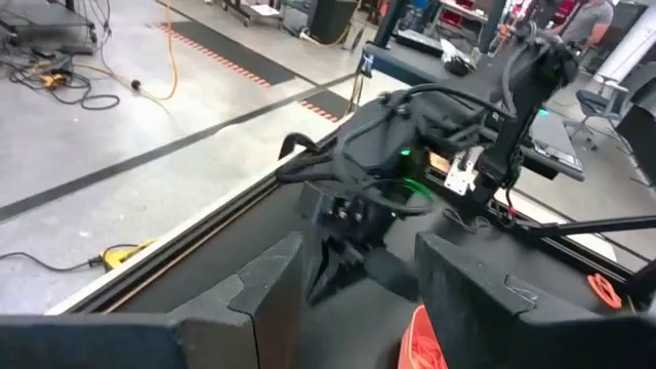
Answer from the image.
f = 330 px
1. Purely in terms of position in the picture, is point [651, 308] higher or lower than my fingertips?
Point [651, 308] is lower in the picture.
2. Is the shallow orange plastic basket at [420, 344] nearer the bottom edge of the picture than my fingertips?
Yes.
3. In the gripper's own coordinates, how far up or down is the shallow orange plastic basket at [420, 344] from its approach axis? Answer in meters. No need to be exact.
Move the gripper 0.29 m down.
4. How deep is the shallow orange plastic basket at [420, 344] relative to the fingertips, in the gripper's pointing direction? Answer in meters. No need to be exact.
About 0.24 m along the axis.
